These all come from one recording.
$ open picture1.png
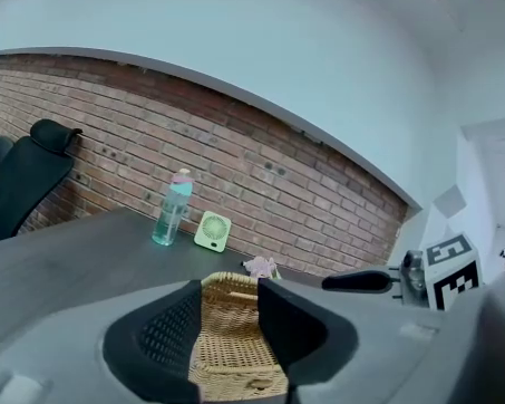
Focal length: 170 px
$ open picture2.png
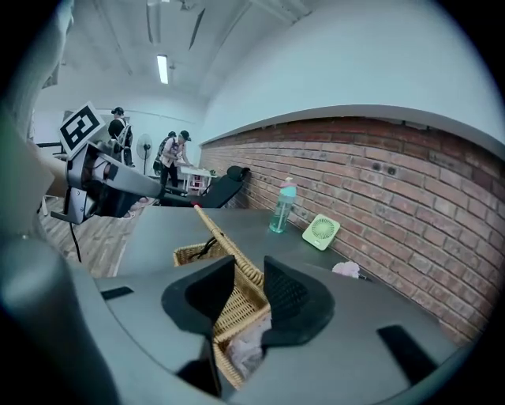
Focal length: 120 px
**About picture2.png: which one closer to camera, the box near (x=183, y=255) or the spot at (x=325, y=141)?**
The box near (x=183, y=255).

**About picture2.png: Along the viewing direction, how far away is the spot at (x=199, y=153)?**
~393.8 centimetres.

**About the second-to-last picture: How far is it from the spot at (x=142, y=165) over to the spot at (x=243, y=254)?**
~65.6 centimetres.

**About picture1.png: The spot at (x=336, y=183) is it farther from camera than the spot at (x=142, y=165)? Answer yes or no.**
Yes.

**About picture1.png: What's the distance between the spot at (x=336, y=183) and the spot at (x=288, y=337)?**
~95.0 centimetres.

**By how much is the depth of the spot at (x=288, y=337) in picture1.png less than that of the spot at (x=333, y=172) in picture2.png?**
47.2 centimetres.

